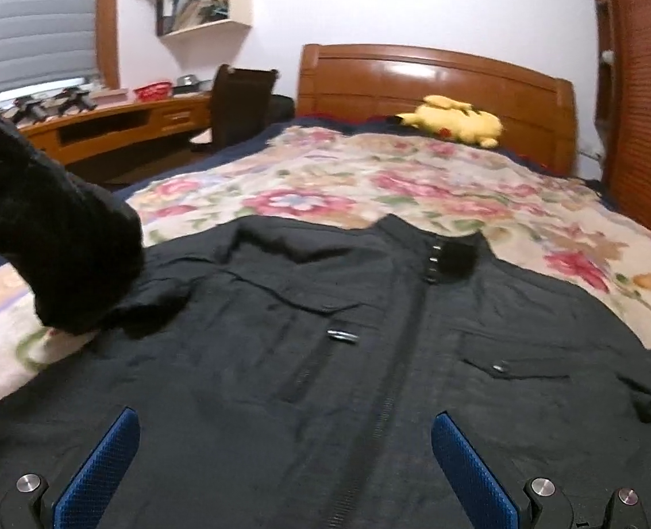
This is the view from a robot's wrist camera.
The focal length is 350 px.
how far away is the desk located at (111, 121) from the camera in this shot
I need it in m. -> Around 1.209 meters
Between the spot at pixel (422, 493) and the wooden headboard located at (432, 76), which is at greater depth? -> The wooden headboard located at (432, 76)
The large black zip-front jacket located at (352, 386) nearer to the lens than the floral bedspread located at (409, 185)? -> Yep
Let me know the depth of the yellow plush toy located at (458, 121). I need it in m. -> Around 1.384 meters
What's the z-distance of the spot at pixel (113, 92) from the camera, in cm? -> Around 146.5 centimeters
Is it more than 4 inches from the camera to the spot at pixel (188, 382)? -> Yep
